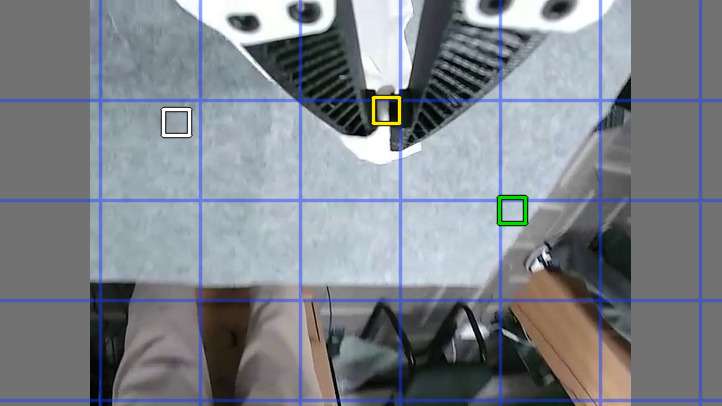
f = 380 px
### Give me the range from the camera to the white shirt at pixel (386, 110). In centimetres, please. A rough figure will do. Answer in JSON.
{"value_cm": 13}

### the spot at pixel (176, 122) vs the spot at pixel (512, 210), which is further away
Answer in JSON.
{"value": "spot at pixel (512, 210)"}

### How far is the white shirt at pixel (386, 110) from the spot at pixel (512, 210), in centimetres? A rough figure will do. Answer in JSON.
{"value_cm": 50}

